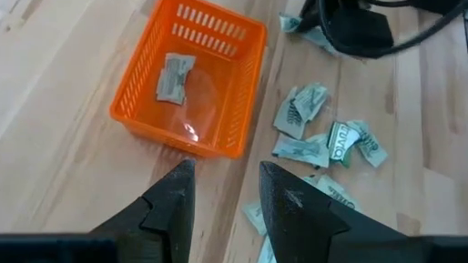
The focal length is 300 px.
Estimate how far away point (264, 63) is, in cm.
35.4
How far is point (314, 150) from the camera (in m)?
0.31
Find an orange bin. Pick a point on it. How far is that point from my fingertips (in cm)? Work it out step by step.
Where the fingertips would meet: pixel (231, 177), depth ≈ 11.0 cm
Orange bin: pixel (195, 28), depth ≈ 31.9 cm
Forward = object depth − fingertip depth = 31.9 − 11.0 = 20.9 cm
Right of the fingertips ≈ -2.0 cm
Down from the fingertips ≈ -12.5 cm
Distance = √(forward² + right² + down²) = √(20.9² + (-2.0)² + (-12.5)²) = 24.4 cm
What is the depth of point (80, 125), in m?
0.27
